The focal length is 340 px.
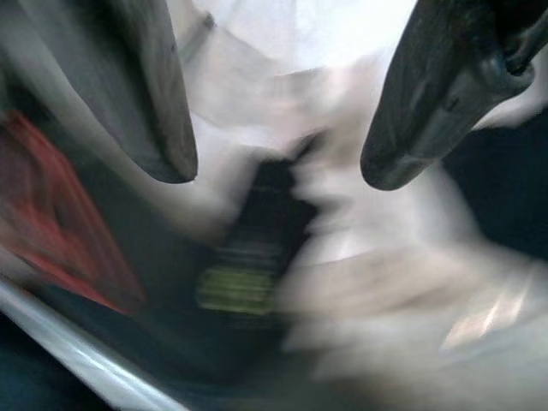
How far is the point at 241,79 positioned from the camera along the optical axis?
3.408 ft

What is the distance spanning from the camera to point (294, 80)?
964 millimetres

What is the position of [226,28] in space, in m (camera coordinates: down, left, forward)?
(-0.529, 0.130, 0.969)

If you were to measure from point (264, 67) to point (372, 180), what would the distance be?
3.184 ft

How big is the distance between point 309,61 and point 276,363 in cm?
82.4

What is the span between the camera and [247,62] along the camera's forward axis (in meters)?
0.998

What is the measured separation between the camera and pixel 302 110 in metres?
1.002

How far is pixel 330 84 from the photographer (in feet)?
3.040

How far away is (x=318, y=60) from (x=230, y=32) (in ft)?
0.898

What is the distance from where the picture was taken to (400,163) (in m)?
0.087

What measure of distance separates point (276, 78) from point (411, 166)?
973 mm

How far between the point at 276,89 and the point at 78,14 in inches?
38.61

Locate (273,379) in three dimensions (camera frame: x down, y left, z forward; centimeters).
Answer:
(45.3, -0.4, 92.9)

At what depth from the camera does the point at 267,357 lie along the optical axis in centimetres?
91.7

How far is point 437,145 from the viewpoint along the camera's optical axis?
0.081 m

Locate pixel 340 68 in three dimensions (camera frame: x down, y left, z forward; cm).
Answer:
(-38.1, -18.0, 89.4)

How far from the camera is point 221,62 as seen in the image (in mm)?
1036
